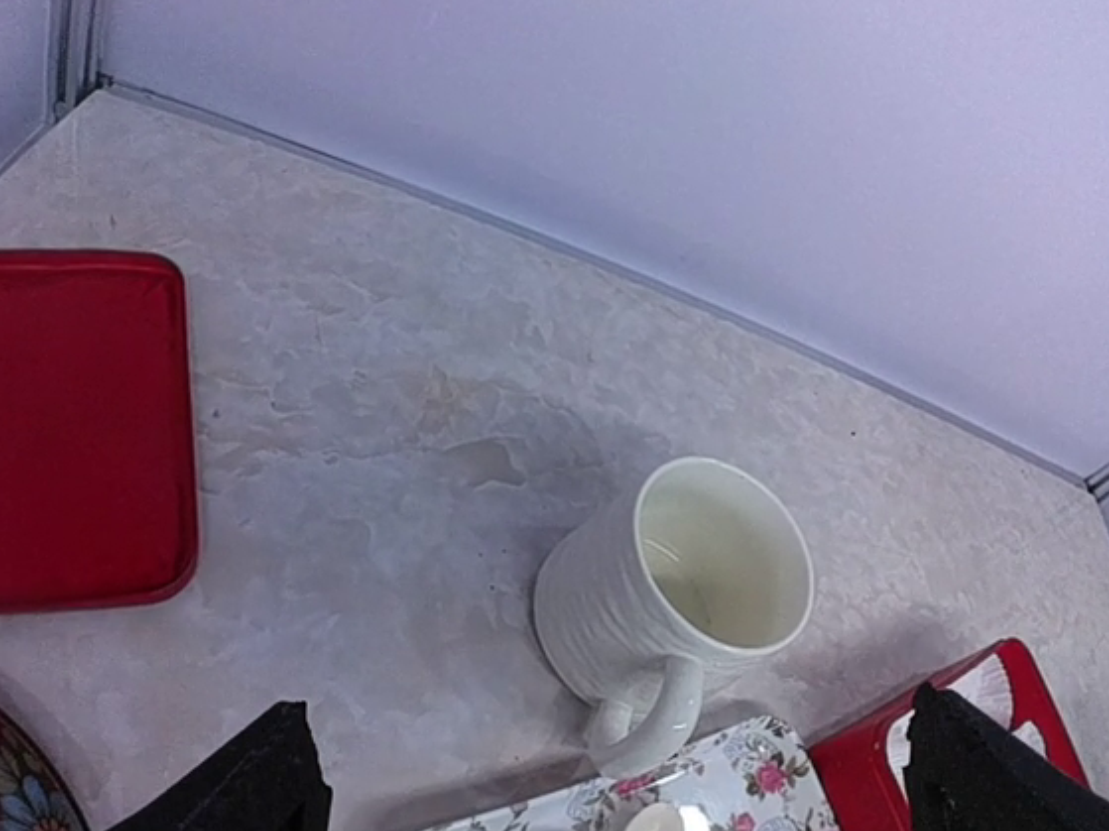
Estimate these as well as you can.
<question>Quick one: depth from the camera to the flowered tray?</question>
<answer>It's about 295 millimeters away.</answer>
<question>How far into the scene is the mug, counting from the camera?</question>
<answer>It's 241 millimeters away.</answer>
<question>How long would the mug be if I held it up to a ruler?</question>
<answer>About 123 millimeters.</answer>
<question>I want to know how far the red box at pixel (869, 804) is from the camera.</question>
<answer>Maybe 275 millimeters.</answer>
